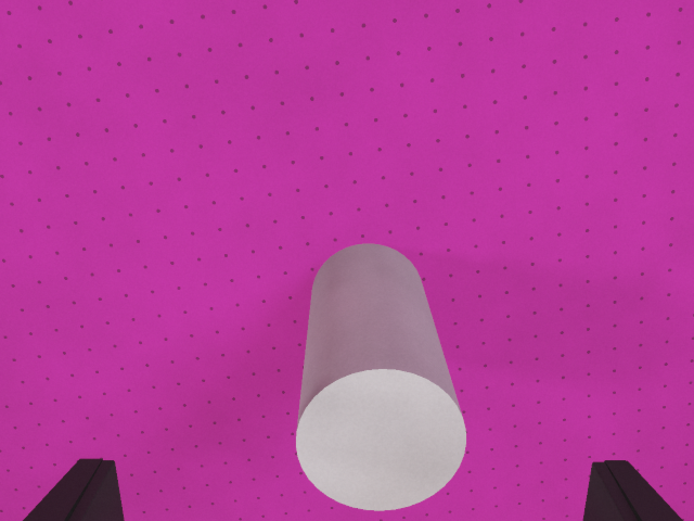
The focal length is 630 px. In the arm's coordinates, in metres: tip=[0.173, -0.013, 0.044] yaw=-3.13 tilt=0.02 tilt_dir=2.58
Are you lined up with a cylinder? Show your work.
Cylinder: pixel (375, 385)
Going straight down, the gripper lands at: (350, 397)
Error right in the image ≈ 0.006 m
Error up in the image ≈ 0.003 m
Image right, in the arm's axes = (cos(yaw), sin(yaw)) = (cos(-3.13), sin(-3.13)) = (-1.000, -0.012)
Image up, in the arm's axes = (-sin(yaw), cos(yaw)) = (0.012, -1.000)
Move = error right × image right + error up × image up = 0.006 × (-1.000, -0.012) + 0.003 × (0.012, -1.000) = (-0.006, -0.003) m
New position = tip + move = (0.173, -0.013) + (-0.006, -0.003) = (0.167, -0.016) m
Distance to move = √((-0.006)² + (-0.003)²) = 0.007 m
Lined up (within 0.02 m)? 0.007 < 0.02, so yes
